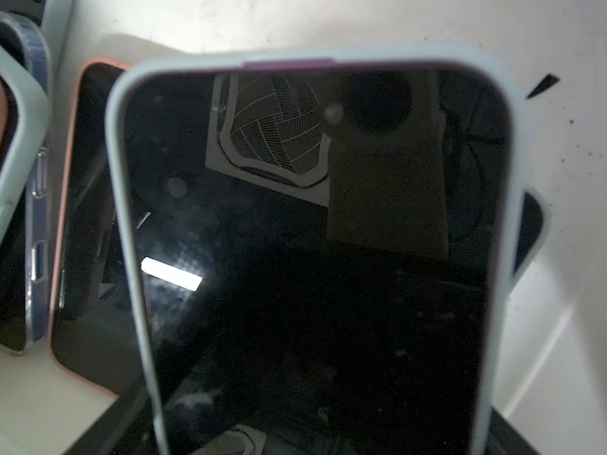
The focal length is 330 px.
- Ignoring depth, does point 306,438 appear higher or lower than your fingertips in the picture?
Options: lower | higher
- lower
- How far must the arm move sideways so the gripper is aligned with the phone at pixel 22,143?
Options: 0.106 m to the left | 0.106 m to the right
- 0.106 m to the left
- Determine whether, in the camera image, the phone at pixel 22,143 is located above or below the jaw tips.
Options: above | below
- above
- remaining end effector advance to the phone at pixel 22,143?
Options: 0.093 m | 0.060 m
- 0.060 m
